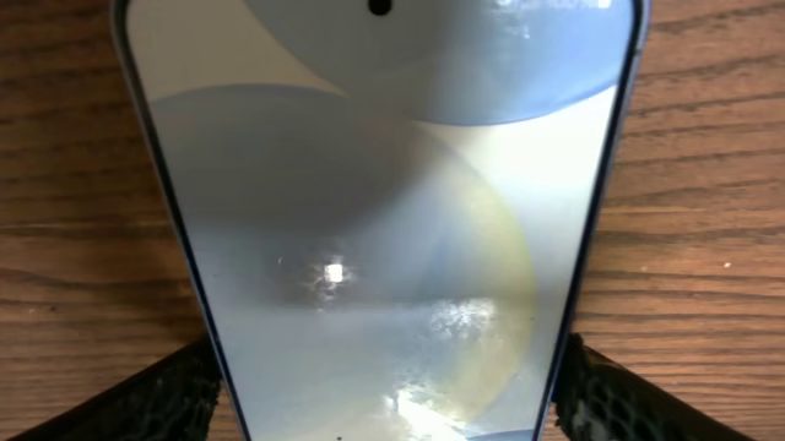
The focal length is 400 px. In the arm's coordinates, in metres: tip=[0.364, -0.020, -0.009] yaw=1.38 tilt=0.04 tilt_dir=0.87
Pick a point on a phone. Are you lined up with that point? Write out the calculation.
Phone: at (383, 132)
Going straight down, the gripper lands at: (389, 362)
Offset right in the picture ~ -0.002 m
Offset up in the picture ~ 0.058 m
Picture right, in the arm's axes = (cos(yaw), sin(yaw)) = (cos(1.38), sin(1.38)) = (0.190, 0.982)
Picture up, in the arm's axes = (-sin(yaw), cos(yaw)) = (-0.982, 0.190)
Move = offset right * picture right + offset up * picture up = -0.002 * (0.190, 0.982) + 0.058 * (-0.982, 0.190) = (-0.057, 0.009) m
New position = tip + move = (0.364, -0.020) + (-0.057, 0.009) = (0.307, -0.011) m
Distance to move = sqrt((-0.057)**2 + 0.009**2) = 0.058 m
Lined up (within 0.02 m)? 0.058 >= 0.02, so no
